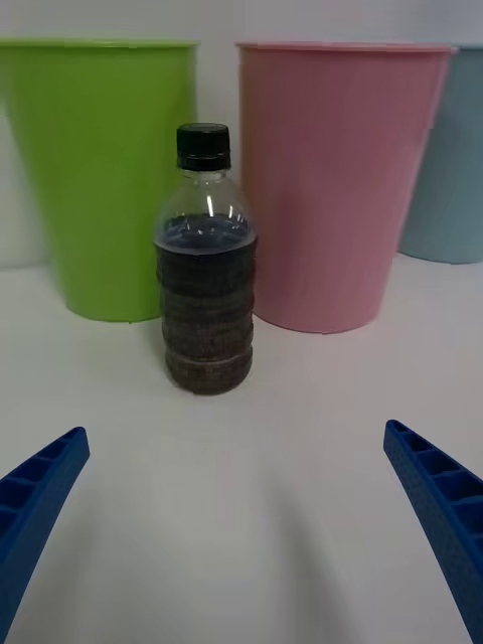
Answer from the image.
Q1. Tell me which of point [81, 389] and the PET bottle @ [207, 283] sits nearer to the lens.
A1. The PET bottle @ [207, 283] is nearer.

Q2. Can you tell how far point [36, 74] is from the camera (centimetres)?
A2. Somewhere near 26.0 centimetres.

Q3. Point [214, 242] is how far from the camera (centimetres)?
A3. The depth is 23.4 centimetres.

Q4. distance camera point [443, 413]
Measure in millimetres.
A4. Around 283 millimetres.

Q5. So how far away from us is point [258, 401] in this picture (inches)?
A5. Somewhere near 11.7 inches.

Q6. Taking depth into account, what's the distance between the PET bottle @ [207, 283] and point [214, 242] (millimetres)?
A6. It's about 26 millimetres.

